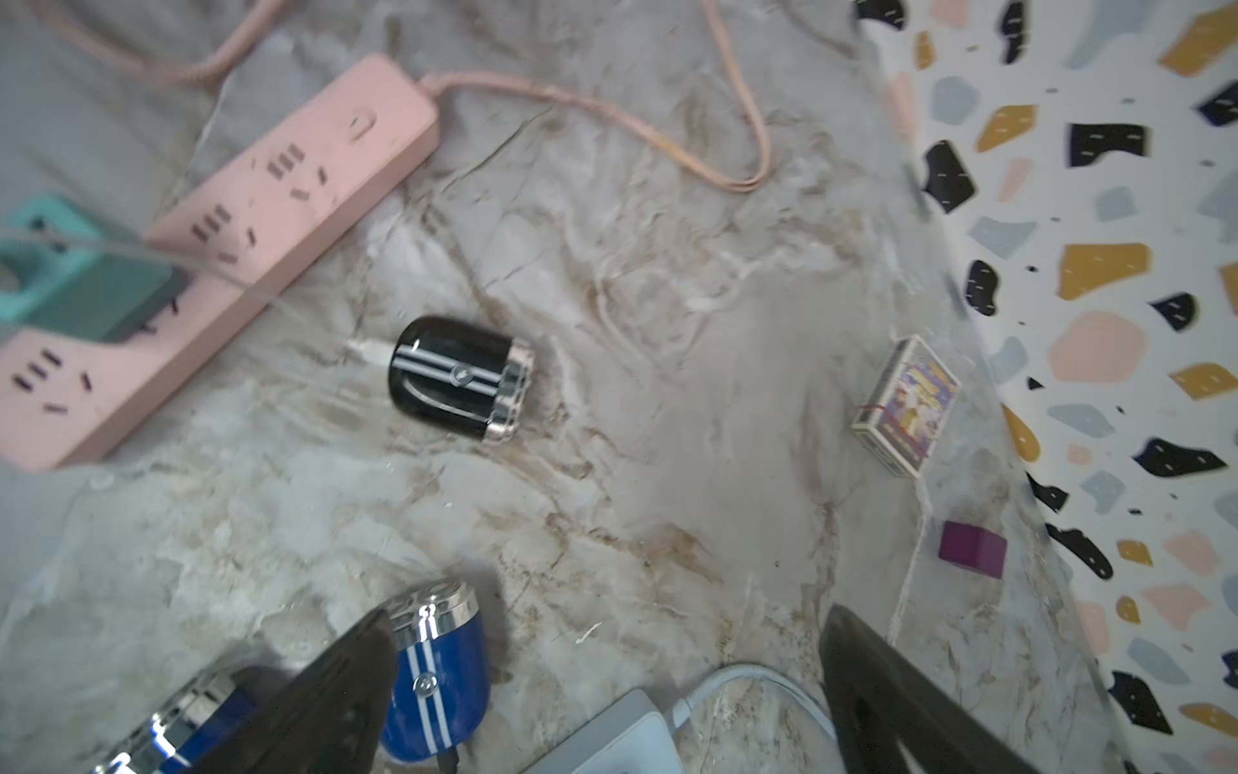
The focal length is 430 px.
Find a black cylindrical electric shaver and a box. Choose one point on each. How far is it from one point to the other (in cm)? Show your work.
Black cylindrical electric shaver: pixel (458, 372), depth ≈ 22.2 cm
Box: pixel (900, 420), depth ≈ 32.6 cm
Difference in the image plane ≈ 29.9 cm
Depth difference = 32.6 − 22.2 = 10.4 cm
Total distance = √(difference in the image plane² + depth difference²) = √(29.9² + 10.4²) = 31.7 cm
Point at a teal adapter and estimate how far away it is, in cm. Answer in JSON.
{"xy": [100, 297], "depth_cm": 16.1}
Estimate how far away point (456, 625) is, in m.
0.210
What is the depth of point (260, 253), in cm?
20.2
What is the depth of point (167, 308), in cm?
19.1
